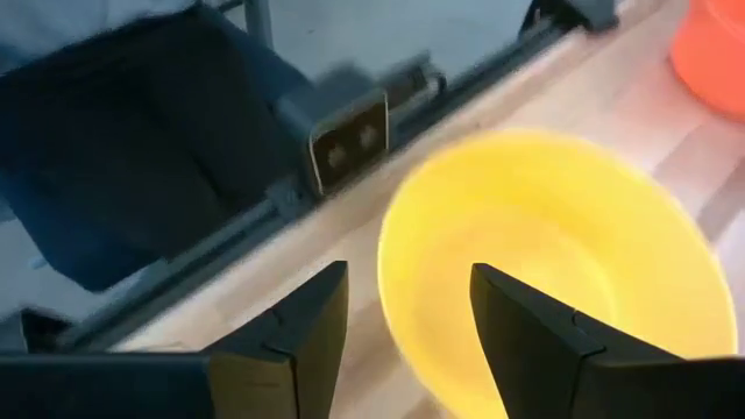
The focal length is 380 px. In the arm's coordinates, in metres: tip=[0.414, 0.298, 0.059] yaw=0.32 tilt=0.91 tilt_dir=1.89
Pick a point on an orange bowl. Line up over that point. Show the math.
Orange bowl: at (707, 54)
Spot straight below the gripper: (394, 335)
Offset right in the image ≈ 0.193 m
Offset up in the image ≈ 0.164 m
Image right, in the arm's axes = (cos(yaw), sin(yaw)) = (cos(0.32), sin(0.32)) = (0.949, 0.315)
Image up, in the arm's axes = (-sin(yaw), cos(yaw)) = (-0.315, 0.949)
Move = offset right × image right + offset up × image up = 0.193 × (0.949, 0.315) + 0.164 × (-0.315, 0.949) = (0.131, 0.216) m
Target = tip + move = (0.414, 0.298) + (0.131, 0.216) = (0.545, 0.514) m
Distance to move = √(0.131² + 0.216²) = 0.253 m
Already lined up (within 0.02 m)? 0.253 ≥ 0.02, so no
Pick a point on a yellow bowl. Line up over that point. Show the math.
Yellow bowl: at (524, 203)
Spot straight below the gripper: (394, 335)
Offset right in the image ≈ 0.063 m
Offset up in the image ≈ 0.059 m
Image right, in the arm's axes = (cos(yaw), sin(yaw)) = (cos(0.32), sin(0.32)) = (0.949, 0.315)
Image up, in the arm's axes = (-sin(yaw), cos(yaw)) = (-0.315, 0.949)
Move = offset right × image right + offset up × image up = 0.063 × (0.949, 0.315) + 0.059 × (-0.315, 0.949) = (0.041, 0.076) m
Target = tip + move = (0.414, 0.298) + (0.041, 0.076) = (0.455, 0.374) m
Distance to move = √(0.041² + 0.076²) = 0.086 m
Already lined up (within 0.02 m)? 0.086 ≥ 0.02, so no
